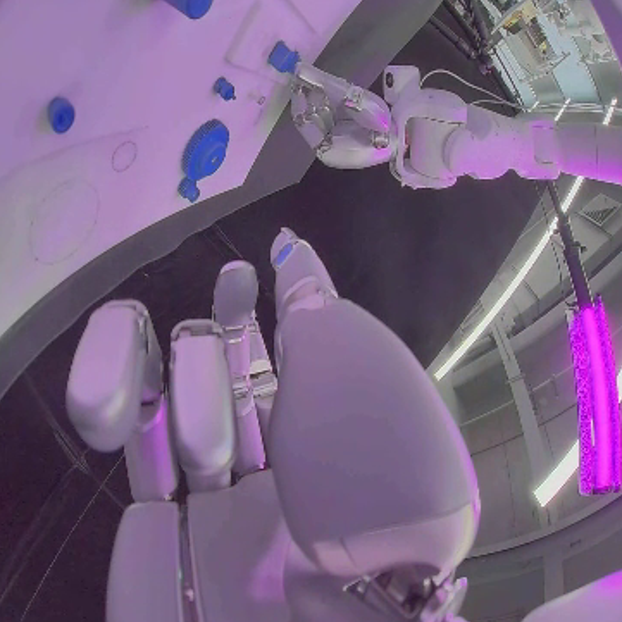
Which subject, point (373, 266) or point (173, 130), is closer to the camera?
point (173, 130)

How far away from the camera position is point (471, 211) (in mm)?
846

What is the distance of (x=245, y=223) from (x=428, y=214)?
0.760 metres

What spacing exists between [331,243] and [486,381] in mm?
2663

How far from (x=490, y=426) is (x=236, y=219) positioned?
2.884 metres

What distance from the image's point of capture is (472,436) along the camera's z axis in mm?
2158

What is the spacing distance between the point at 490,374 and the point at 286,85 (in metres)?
3.173

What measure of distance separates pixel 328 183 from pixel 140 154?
0.805m

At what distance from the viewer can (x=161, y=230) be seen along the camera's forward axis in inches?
10.43

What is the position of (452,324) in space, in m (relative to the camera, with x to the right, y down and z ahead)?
(0.711, 0.049, 1.046)

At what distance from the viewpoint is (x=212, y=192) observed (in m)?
0.325

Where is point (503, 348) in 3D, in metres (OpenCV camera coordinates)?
(2.029, 0.292, 1.937)

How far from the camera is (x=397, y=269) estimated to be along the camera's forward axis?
97.8cm

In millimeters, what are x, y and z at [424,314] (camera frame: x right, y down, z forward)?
(544, 9, 1039)

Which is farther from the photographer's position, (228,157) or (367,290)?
(367,290)

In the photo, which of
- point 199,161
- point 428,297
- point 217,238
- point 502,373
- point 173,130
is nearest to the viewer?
point 173,130

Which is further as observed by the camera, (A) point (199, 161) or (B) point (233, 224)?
(B) point (233, 224)

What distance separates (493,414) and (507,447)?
37.9 cm

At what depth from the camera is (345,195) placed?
884 millimetres

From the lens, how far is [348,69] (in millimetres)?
381

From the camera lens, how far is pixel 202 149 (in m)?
0.208

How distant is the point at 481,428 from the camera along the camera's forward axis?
2.112 meters

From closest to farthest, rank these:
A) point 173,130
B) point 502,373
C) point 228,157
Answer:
point 173,130 → point 228,157 → point 502,373
